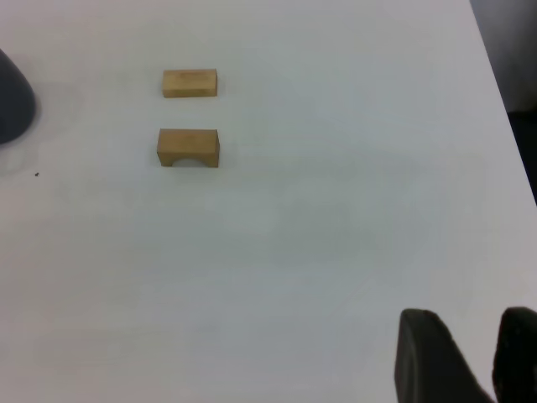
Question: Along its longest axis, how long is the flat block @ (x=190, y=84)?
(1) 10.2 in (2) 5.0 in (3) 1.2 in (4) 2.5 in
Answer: (4)

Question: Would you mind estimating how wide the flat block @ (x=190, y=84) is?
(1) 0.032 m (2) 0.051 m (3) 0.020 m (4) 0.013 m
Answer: (1)

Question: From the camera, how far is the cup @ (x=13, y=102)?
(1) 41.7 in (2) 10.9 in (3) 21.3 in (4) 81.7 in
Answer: (3)

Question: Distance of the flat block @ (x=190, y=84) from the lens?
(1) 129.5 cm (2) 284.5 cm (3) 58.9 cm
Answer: (3)

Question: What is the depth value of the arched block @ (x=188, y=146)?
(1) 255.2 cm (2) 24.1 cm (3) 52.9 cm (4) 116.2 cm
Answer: (3)

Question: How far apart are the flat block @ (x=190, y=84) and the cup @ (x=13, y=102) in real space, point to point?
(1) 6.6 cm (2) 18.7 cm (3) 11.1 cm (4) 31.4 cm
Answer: (2)

